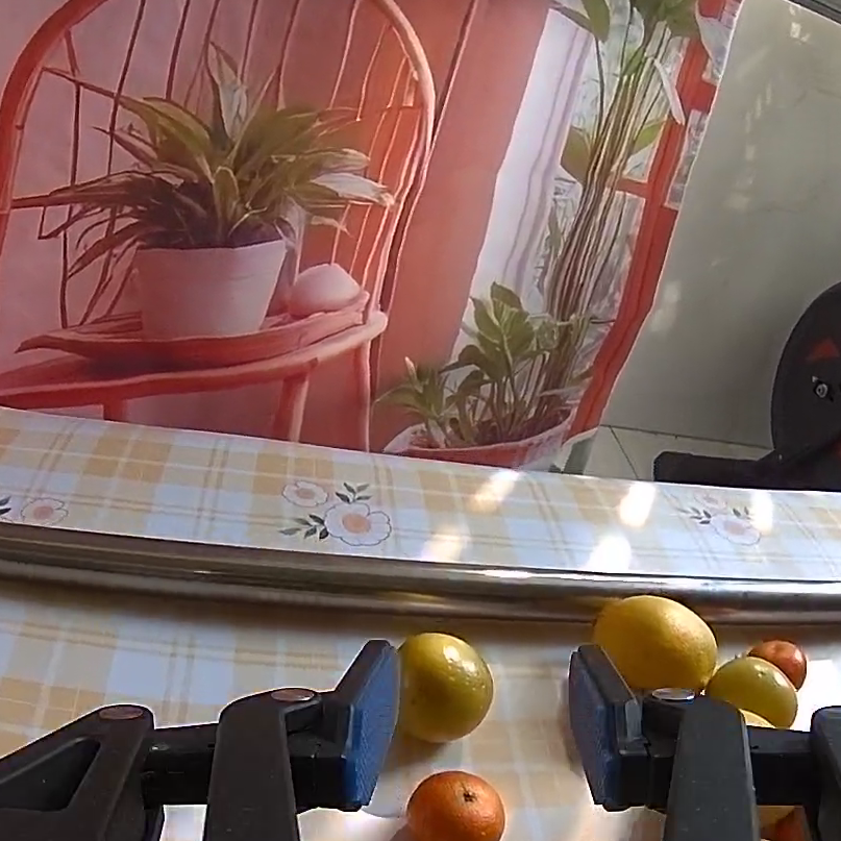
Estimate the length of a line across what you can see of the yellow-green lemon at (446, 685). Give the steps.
True span ≈ 4.7 cm
Endpoints: (446, 633), (447, 743)
Span in the image = √((447 − 446)² + (743 − 633)²) = 110 px
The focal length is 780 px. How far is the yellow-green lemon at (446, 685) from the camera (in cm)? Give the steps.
Distance from the camera = focal length × true span / span in the image = 780 × 4.7 / 110 = 33.3 cm
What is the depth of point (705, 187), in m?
1.397
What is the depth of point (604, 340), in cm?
108.9
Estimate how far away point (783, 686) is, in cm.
34.6
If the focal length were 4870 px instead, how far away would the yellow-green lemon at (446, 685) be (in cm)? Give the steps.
Distance from the camera = focal length × true span / span in the image = 4870 × 4.7 / 110 = 208.1 cm
